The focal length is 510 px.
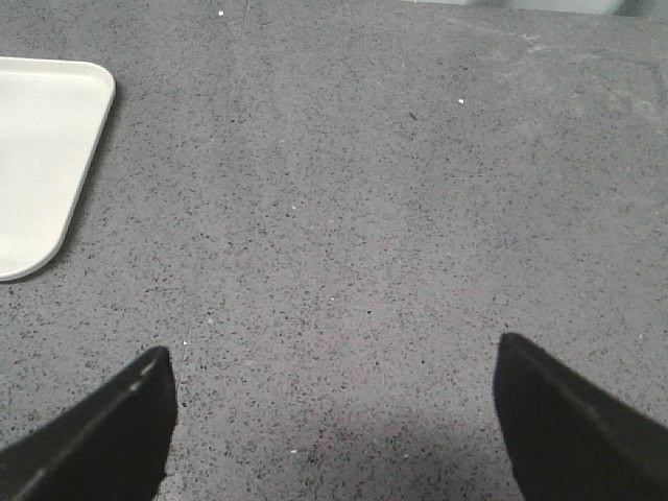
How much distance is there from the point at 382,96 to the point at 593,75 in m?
0.22

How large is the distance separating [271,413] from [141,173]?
216mm

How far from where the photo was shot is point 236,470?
0.29 m

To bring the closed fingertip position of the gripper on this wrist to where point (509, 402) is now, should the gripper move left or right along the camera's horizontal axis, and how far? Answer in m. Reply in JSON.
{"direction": "right", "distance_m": 0.034}

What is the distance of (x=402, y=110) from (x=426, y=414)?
275mm

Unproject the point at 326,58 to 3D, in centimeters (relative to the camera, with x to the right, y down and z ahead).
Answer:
(-0.5, -17.7, 50.8)

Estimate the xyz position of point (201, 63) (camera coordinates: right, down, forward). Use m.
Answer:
(-0.122, -0.166, 0.489)

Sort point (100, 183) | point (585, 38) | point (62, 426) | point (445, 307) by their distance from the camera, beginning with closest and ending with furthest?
point (62, 426) → point (445, 307) → point (100, 183) → point (585, 38)

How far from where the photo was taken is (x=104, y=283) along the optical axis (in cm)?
34.8

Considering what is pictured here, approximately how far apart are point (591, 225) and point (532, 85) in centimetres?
17.1

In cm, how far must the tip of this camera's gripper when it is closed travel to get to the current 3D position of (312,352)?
21.9

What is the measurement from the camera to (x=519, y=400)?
101 mm

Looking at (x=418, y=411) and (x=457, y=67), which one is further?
(x=457, y=67)

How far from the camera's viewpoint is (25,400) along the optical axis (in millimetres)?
301

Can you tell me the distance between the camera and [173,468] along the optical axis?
0.29m

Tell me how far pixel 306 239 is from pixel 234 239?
5.3 centimetres

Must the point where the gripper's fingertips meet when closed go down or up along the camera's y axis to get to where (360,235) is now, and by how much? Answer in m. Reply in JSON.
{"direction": "up", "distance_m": 0.034}

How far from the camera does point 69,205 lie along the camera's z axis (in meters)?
0.37

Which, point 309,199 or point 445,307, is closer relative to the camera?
point 445,307

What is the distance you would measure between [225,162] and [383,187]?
0.13 metres

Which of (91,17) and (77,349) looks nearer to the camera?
(77,349)

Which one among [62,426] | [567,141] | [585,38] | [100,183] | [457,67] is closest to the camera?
[62,426]

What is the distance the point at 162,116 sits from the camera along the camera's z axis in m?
0.44

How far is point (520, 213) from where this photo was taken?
16.17 inches

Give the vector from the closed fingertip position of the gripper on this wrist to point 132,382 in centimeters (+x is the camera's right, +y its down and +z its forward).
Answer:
(-3.9, -0.6, -2.2)

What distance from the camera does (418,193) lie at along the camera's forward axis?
0.41 metres

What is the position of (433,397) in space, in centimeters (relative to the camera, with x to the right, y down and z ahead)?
(6.4, 9.8, 32.0)
